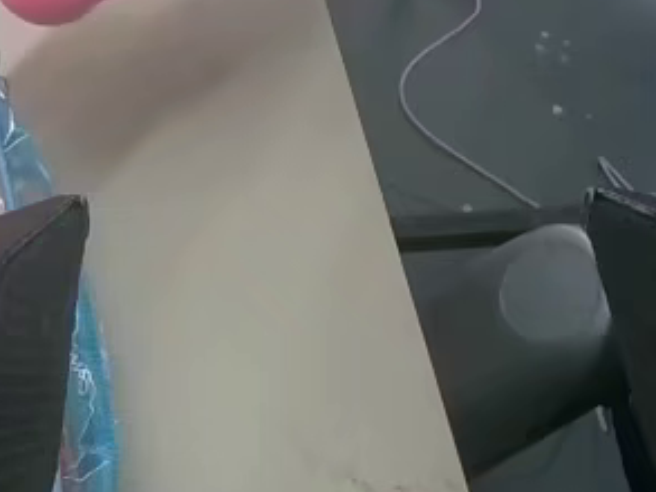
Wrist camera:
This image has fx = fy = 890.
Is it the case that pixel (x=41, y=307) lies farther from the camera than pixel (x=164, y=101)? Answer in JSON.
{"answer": false}
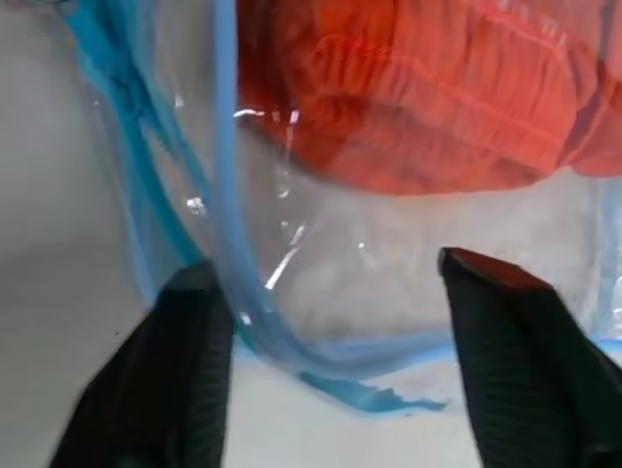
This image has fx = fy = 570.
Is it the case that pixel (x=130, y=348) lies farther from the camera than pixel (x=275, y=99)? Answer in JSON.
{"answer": false}
